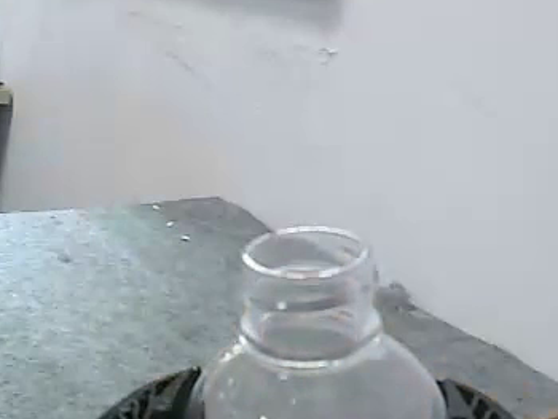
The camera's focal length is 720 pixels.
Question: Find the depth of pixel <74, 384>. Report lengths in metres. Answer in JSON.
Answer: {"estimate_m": 0.418}

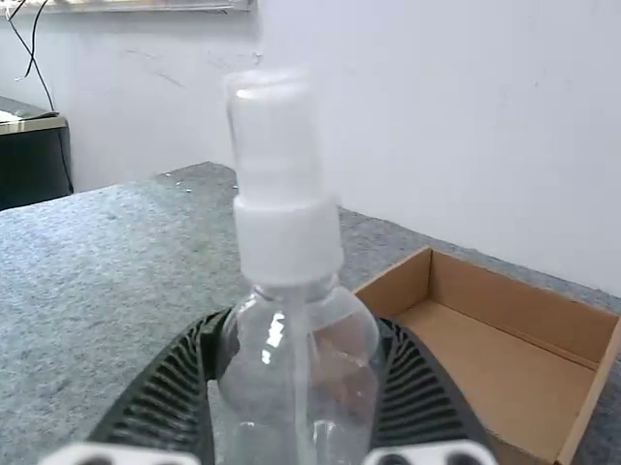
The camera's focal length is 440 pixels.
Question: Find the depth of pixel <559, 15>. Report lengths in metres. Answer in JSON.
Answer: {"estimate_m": 0.386}

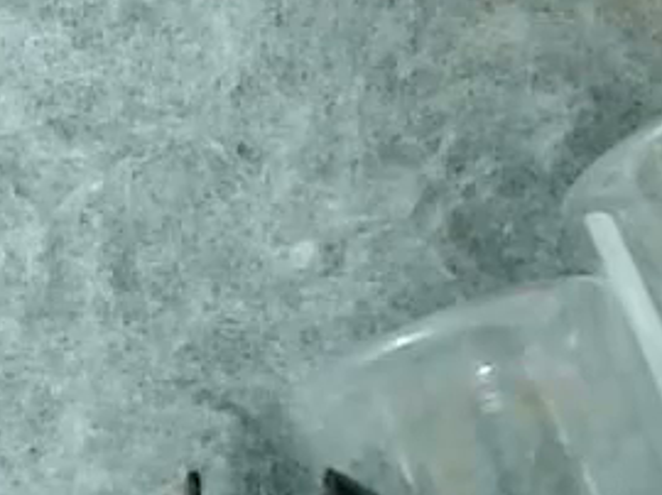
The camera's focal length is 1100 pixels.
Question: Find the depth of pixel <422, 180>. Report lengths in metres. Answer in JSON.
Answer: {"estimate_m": 0.179}

